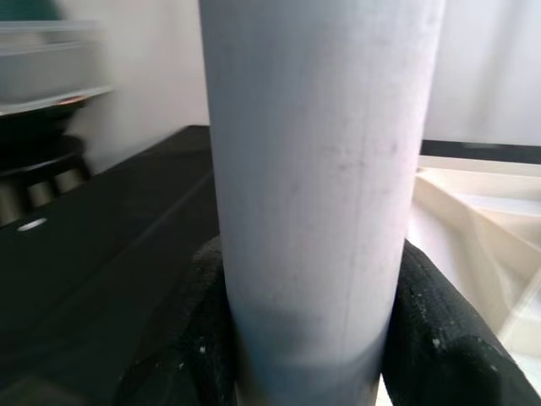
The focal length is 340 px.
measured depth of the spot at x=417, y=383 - 6.0 cm
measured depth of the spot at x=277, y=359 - 6.3 cm
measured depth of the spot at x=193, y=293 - 6.5 cm
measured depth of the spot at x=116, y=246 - 34.6 cm
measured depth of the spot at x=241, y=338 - 6.7 cm
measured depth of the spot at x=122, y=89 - 83.8 cm
